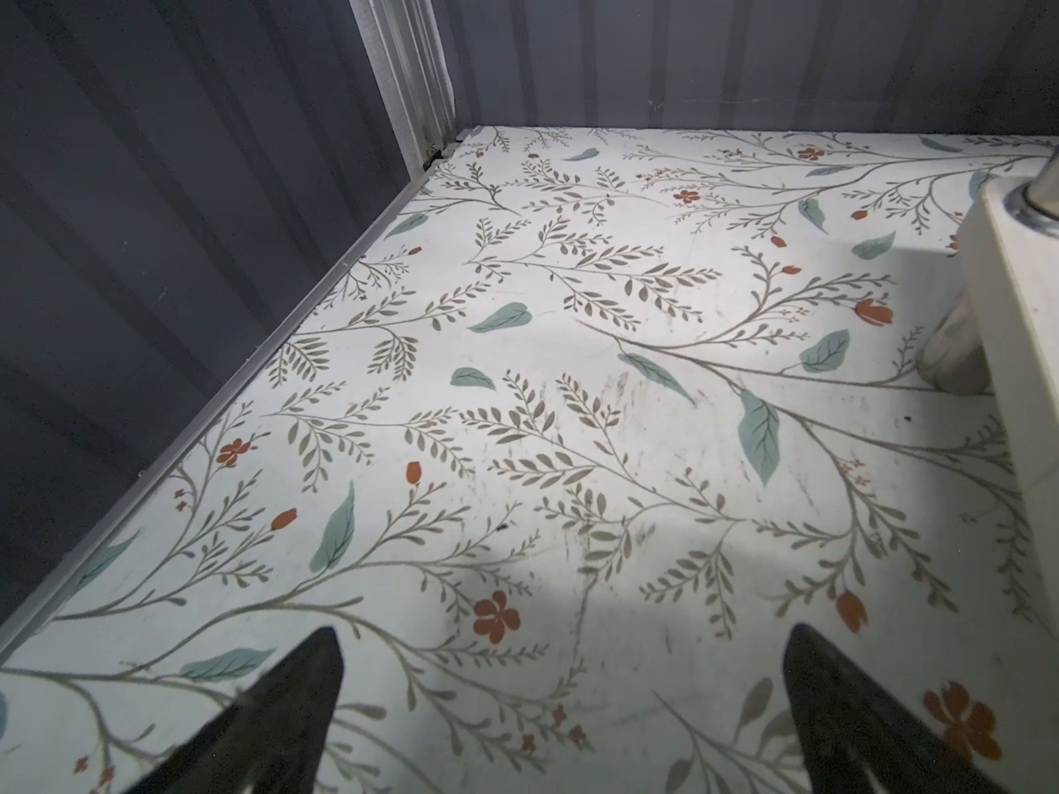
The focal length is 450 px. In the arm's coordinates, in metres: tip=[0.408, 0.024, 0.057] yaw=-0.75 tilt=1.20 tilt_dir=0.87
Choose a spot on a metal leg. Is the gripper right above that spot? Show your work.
Metal leg: pixel (952, 356)
Going straight down, the gripper lands at: (575, 698)
Offset right in the image ≈ 0.146 m
Offset up in the image ≈ 0.096 m
Image right, in the arm's axes = (cos(yaw), sin(yaw)) = (cos(-0.75), sin(-0.75)) = (0.732, -0.682)
Image up, in the arm's axes = (-sin(yaw), cos(yaw)) = (0.682, 0.732)
Move = offset right · image right + offset up · image up = 0.146 · (0.732, -0.682) + 0.096 · (0.682, 0.732) = (0.172, -0.029) m
Target = tip + move = (0.408, 0.024) + (0.172, -0.029) = (0.580, -0.005) m
Distance to move = √(0.172² + (-0.029)²) = 0.174 m
Lined up (within 0.02 m)? 0.174 ≥ 0.02, so no
